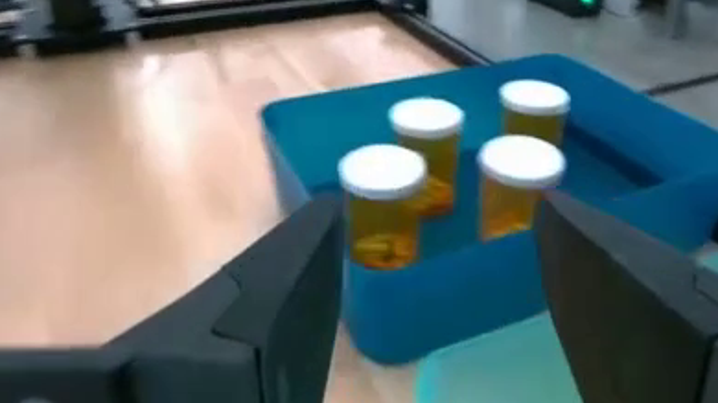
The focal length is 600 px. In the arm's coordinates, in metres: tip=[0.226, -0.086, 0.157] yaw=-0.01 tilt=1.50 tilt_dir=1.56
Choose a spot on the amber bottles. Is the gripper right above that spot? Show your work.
Amber bottles: pixel (389, 203)
Where the gripper would land: below the image
Error right in the image ≈ -0.013 m
Error up in the image ≈ 0.176 m
Image right, in the arm's axes = (cos(yaw), sin(yaw)) = (cos(-0.01), sin(-0.01)) = (1.000, -0.010)
Image up, in the arm's axes = (-sin(yaw), cos(yaw)) = (0.010, 1.000)
Move = error right × image right + error up × image up = -0.013 × (1.000, -0.010) + 0.176 × (0.010, 1.000) = (-0.011, 0.176) m
New position = tip + move = (0.226, -0.086) + (-0.011, 0.176) = (0.215, 0.090) m
Length of the move = √((-0.011)² + 0.176²) = 0.176 m
Lined up (within 0.02 m)? 0.176 ≥ 0.02, so no
